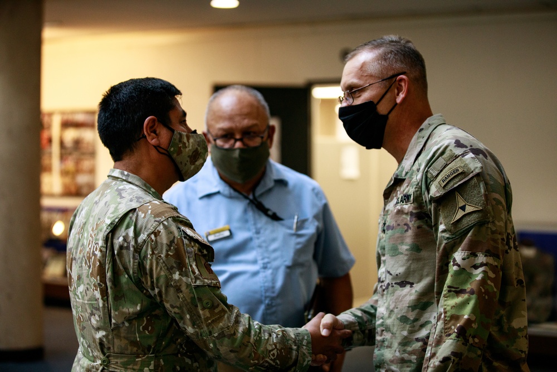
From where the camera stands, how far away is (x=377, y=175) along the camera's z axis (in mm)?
6766

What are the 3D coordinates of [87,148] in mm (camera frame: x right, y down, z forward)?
(-2474, -491, 7066)

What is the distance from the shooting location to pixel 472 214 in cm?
141

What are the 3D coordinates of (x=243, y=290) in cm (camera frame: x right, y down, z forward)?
(-14, 43, 222)

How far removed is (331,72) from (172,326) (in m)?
4.61

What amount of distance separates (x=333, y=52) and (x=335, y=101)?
2.23m

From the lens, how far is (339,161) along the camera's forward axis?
668 centimetres

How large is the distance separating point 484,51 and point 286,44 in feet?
6.64

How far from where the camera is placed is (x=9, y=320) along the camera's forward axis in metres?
4.66

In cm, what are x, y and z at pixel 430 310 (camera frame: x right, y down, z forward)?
(44, 36, 159)

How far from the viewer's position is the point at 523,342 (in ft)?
4.87

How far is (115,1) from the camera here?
492 cm

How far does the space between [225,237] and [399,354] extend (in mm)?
924

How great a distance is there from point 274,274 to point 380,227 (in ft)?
2.06

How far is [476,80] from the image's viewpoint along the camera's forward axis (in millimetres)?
5168

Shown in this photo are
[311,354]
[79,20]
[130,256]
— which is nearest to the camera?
[130,256]

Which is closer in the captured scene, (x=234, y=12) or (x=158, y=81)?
(x=158, y=81)

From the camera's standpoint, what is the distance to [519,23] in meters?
5.02

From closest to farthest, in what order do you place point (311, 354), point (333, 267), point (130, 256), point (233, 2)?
point (130, 256) < point (311, 354) < point (333, 267) < point (233, 2)

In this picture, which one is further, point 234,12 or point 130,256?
point 234,12

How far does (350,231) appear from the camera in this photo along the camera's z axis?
6547 millimetres

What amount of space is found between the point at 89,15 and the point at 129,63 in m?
1.16

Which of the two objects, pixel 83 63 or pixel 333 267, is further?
pixel 83 63
